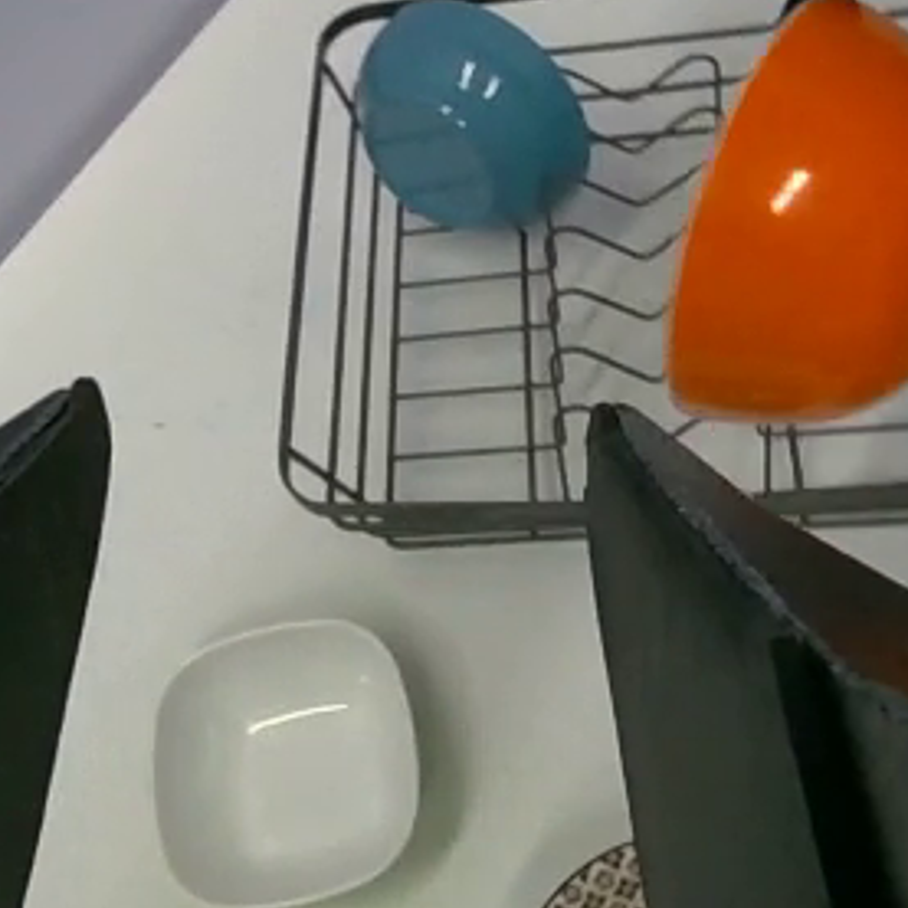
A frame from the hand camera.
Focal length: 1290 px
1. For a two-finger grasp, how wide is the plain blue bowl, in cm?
10.4 cm
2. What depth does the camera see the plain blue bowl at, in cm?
53.4 cm
